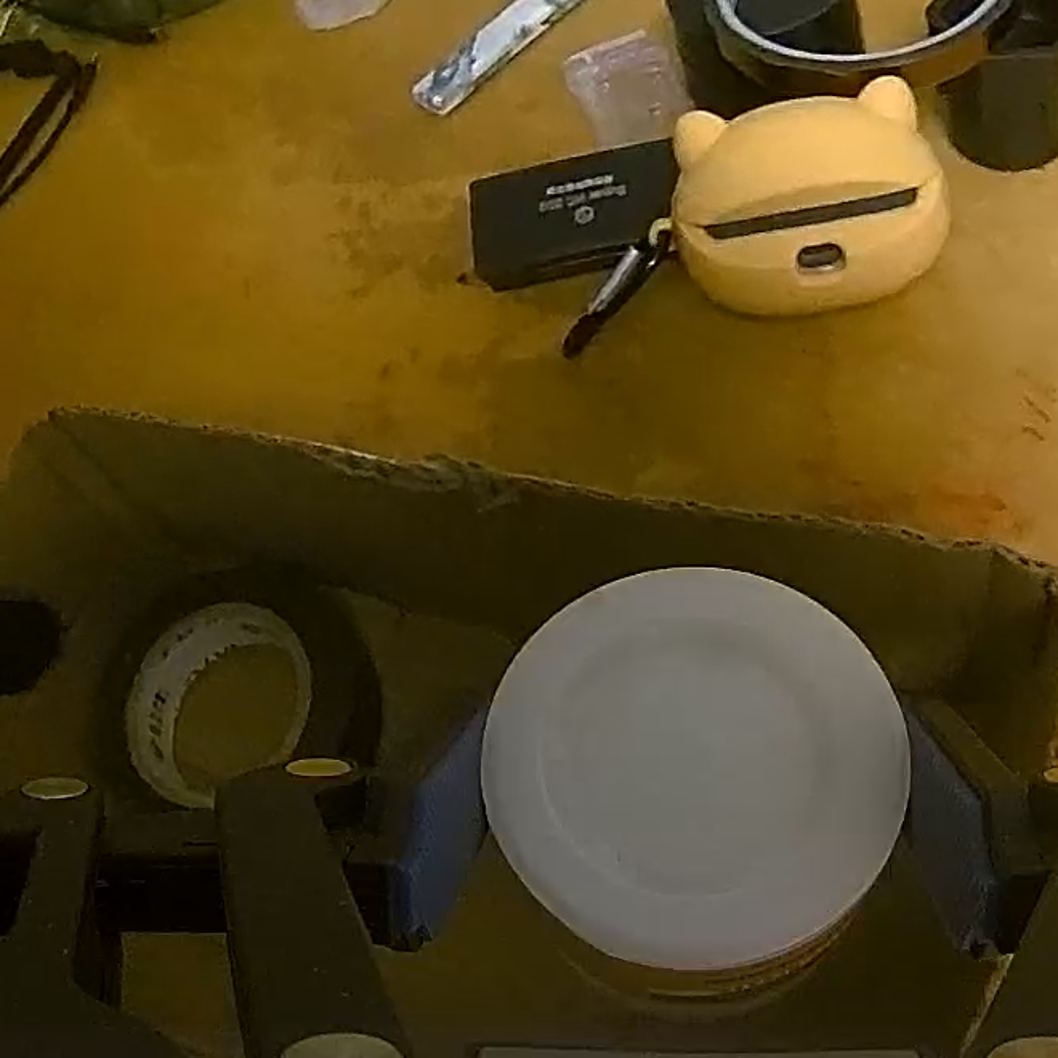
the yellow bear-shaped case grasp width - 6.9 cm
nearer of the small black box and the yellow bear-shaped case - the yellow bear-shaped case
